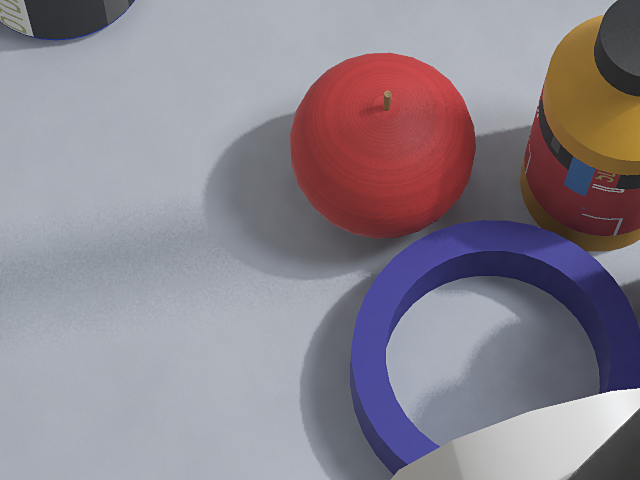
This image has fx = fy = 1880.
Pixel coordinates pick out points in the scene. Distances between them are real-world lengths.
The direct distance between the spot at (426, 121) and the spot at (128, 419) works out to 145 mm.
As the crow flies, the spot at (446, 473) to the spot at (562, 395) is 204 mm.
The distance between the camera and the spot at (446, 473) comes out to 458 mm.
As far as I can tell, the spot at (501, 411) is 652 mm from the camera.
The range from the camera to the spot at (562, 395) is 655 mm.
The distance between the lens and the spot at (45, 36) is 698 mm.
